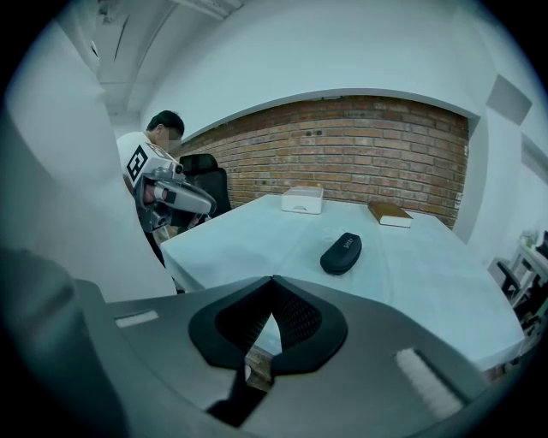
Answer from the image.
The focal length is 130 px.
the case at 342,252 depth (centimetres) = 27
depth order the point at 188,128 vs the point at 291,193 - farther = point at 188,128
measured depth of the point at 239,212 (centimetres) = 69
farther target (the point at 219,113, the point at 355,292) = point at 219,113
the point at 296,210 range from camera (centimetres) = 65
